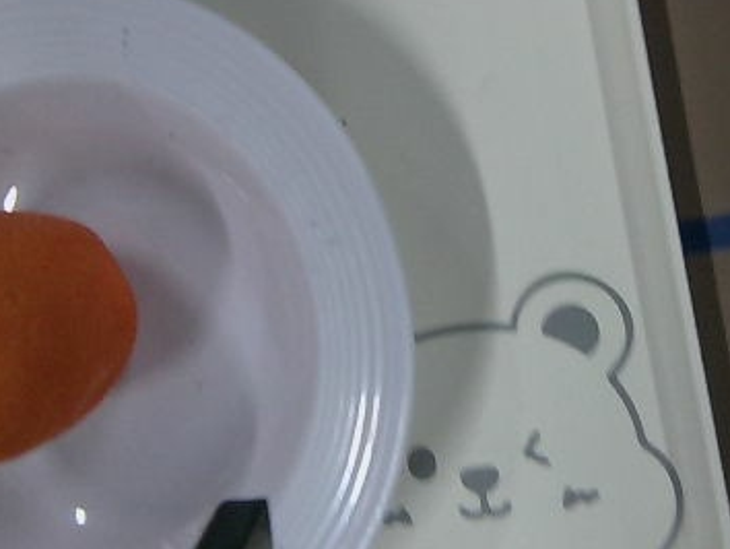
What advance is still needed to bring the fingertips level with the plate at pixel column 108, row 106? About 5 inches
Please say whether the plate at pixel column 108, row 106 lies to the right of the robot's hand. Nope
